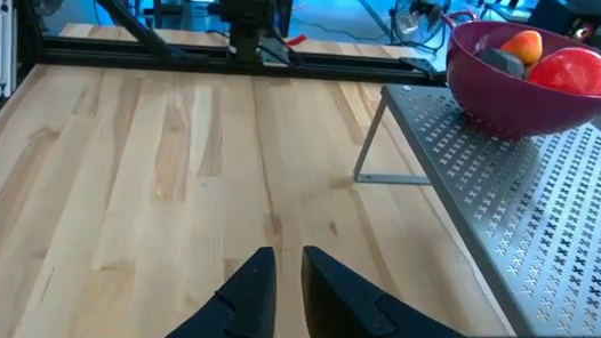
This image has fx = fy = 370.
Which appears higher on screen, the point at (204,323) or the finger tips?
the finger tips

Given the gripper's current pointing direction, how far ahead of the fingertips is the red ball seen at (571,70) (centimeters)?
21.3 cm

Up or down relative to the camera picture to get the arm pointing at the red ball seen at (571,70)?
up

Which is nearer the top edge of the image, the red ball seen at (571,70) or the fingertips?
the red ball seen at (571,70)

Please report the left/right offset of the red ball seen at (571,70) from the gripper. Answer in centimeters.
23.5 cm to the right

